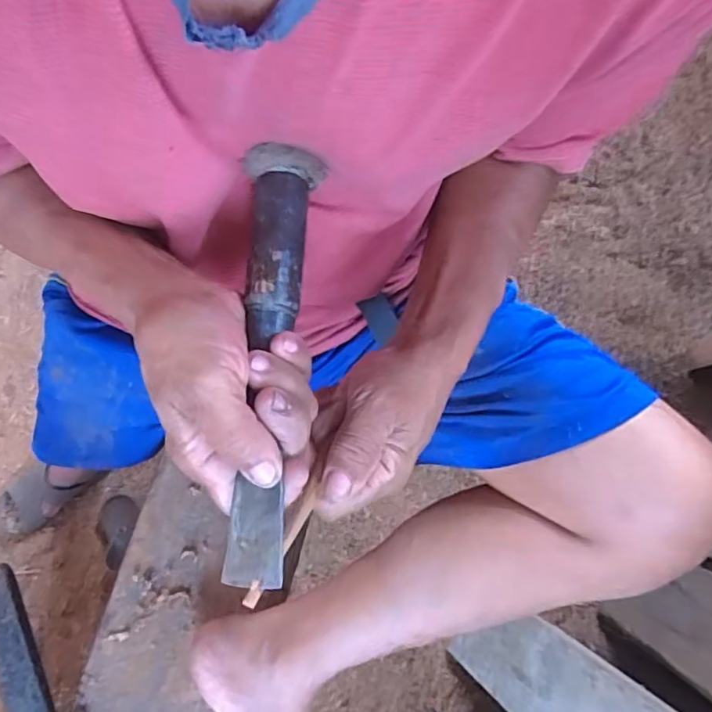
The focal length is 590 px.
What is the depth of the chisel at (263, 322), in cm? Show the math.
Opposite edges: (285, 144), (260, 589)
Physical size ≈ 24.5 cm
Size in the image = √((285 − 260)² + (589 − 144)²) = 446 px
Distance = focal length × physical size ÷ size in the image = 590 × 24.5 ÷ 446 = 32.4 cm
